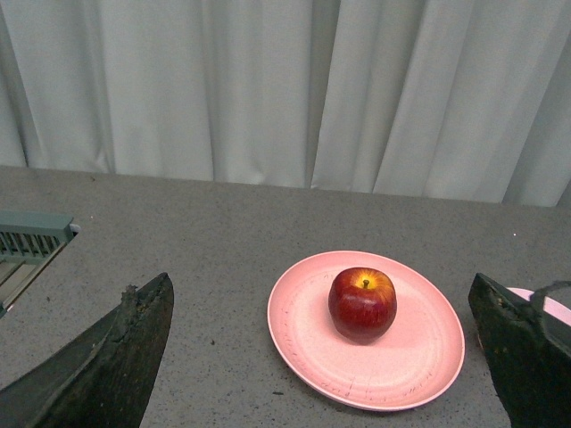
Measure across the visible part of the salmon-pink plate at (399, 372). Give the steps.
Real span ≈ 22.2 cm
Opposite edges: (270, 299), (461, 362)
Span in pixels = √((461 - 270)² + (362 - 299)²) = 201 px
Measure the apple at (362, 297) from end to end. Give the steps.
Real span ≈ 8.3 cm
Opposite edges: (362, 267), (362, 342)
Span in pixels = 342 - 267 = 75 px
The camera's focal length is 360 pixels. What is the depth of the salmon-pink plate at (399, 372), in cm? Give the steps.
Distance from the camera = focal length × real span / span in pixels = 360 × 22.2 / 201 = 39.8 cm
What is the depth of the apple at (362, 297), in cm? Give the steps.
Distance from the camera = focal length × real span / span in pixels = 360 × 8.3 / 75 = 39.8 cm
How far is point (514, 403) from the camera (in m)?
0.081
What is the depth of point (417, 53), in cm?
56.6
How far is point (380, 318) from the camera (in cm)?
37.7
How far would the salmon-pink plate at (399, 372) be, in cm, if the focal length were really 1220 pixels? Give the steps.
Distance from the camera = focal length × real span / span in pixels = 1220 × 22.2 / 201 = 134.7 cm
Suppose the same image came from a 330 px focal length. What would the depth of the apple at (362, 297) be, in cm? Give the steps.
Distance from the camera = focal length × real span / span in pixels = 330 × 8.3 / 75 = 36.5 cm
